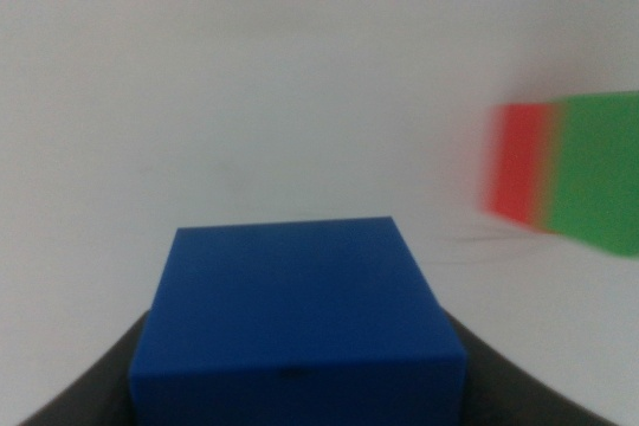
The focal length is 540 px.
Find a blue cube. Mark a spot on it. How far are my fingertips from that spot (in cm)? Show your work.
Where the fingertips would meet: at (298, 352), depth ≈ 11.9 cm
Blue cube: at (298, 335), depth ≈ 9.2 cm
Forward = object depth - fingertip depth = 9.2 - 11.9 = -2.7 cm
Right of the fingertips ≈ -0.1 cm
Down from the fingertips ≈ -1.0 cm
Distance = √(forward² + right² + down²) = √((-2.7)² + (-0.1)² + (-1.0)²) = 2.9 cm
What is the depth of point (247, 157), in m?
0.229
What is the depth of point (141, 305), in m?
0.238
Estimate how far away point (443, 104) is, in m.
0.235
